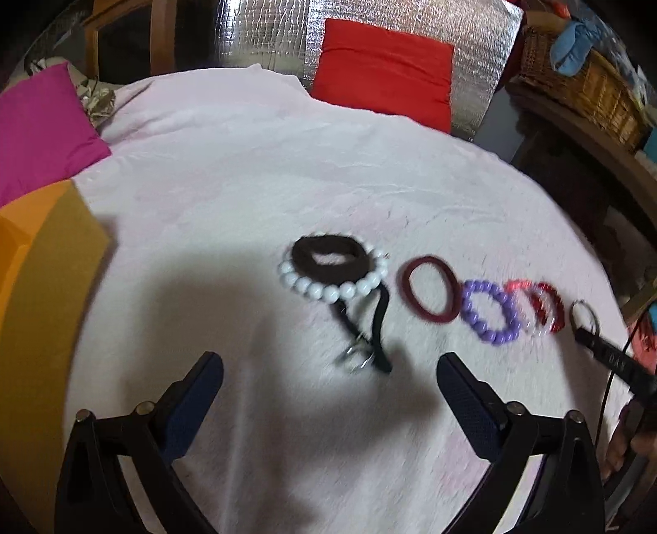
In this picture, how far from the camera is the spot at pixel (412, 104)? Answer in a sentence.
The distance between the lens and the spot at pixel (412, 104) is 54.8 centimetres.
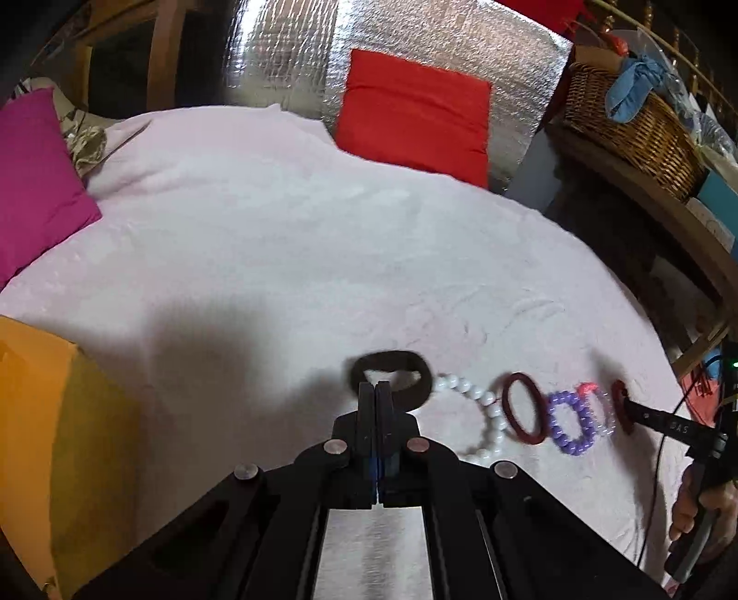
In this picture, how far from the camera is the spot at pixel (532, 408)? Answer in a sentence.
The distance between the lens and the spot at pixel (532, 408) is 17.1 centimetres.
